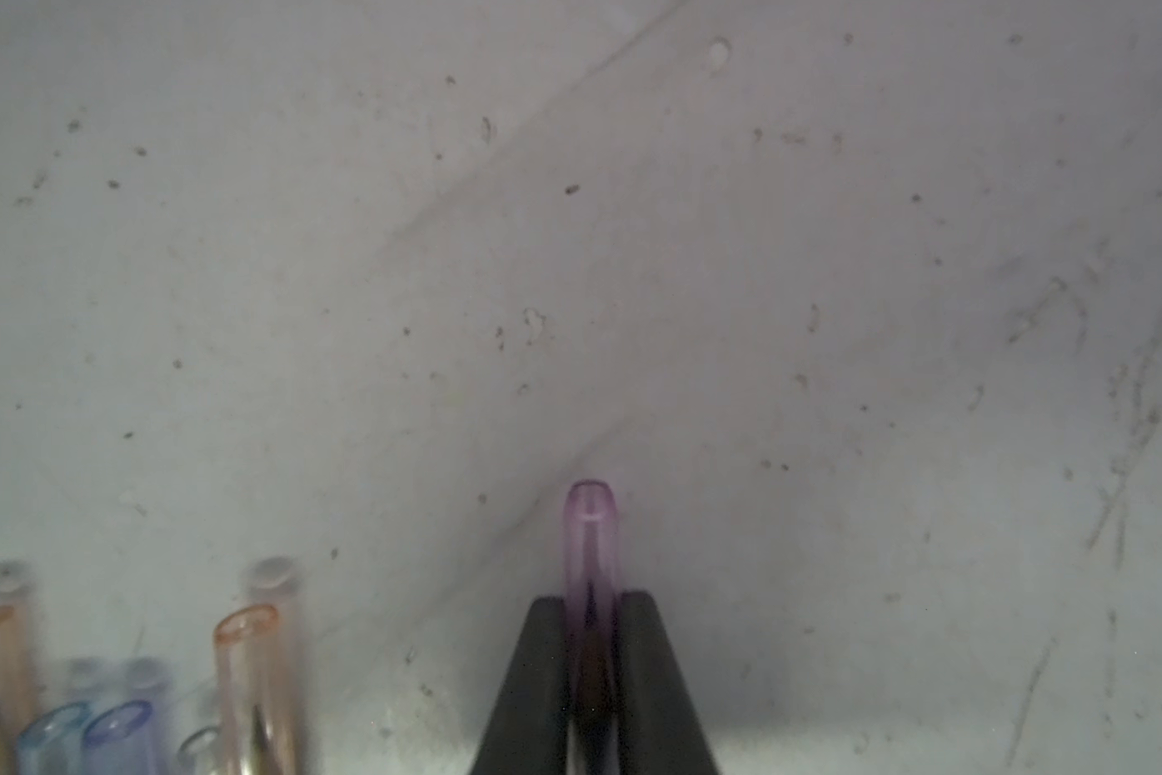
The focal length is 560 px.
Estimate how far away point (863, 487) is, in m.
0.097
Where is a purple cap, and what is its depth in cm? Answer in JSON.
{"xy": [589, 539], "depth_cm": 9.7}
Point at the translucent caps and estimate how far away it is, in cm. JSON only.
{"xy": [55, 766], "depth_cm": 10.2}
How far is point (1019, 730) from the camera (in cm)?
9.6
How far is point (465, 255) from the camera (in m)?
0.099
